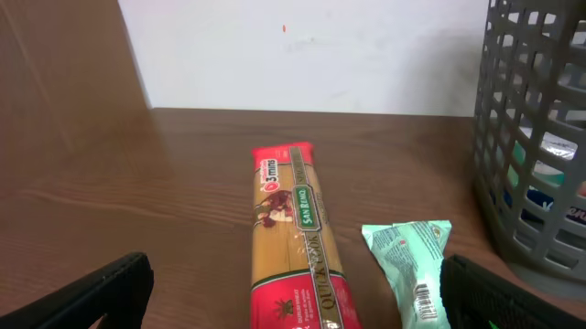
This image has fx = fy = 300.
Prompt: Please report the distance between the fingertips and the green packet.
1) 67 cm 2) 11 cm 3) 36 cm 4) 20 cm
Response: 4

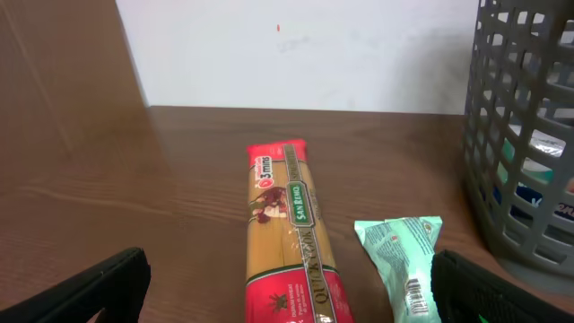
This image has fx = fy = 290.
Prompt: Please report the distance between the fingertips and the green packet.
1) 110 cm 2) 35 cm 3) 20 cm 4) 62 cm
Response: 3

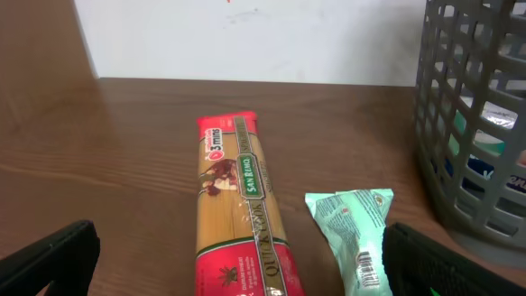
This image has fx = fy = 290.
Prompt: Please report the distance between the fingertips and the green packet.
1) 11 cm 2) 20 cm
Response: 2

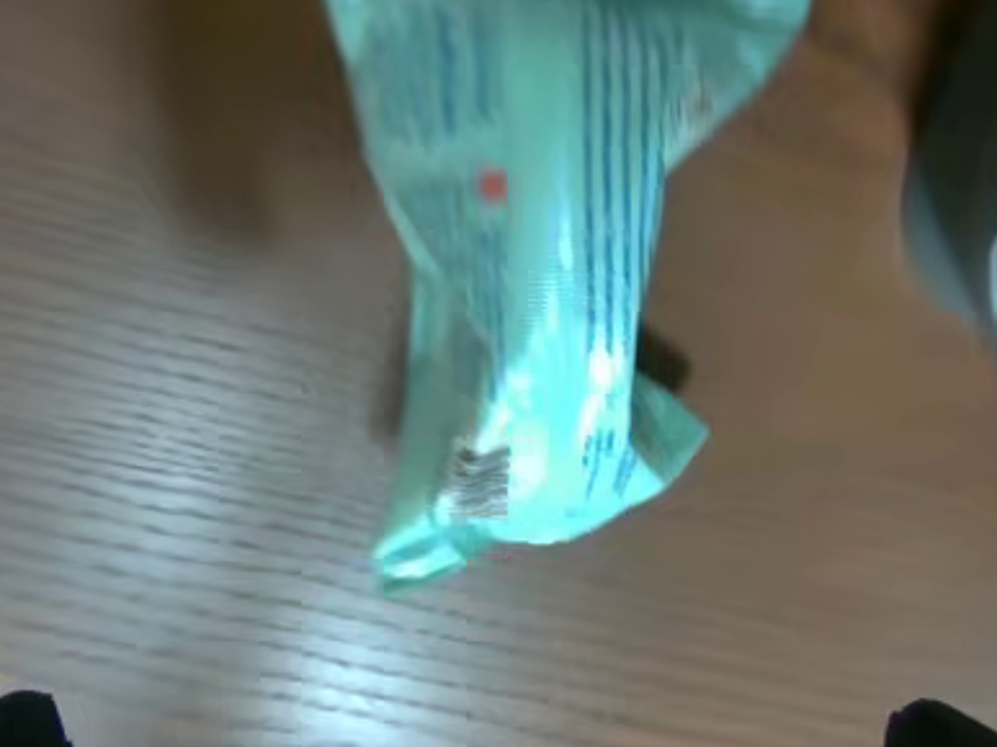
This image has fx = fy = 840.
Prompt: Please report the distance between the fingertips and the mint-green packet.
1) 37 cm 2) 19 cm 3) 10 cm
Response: 3

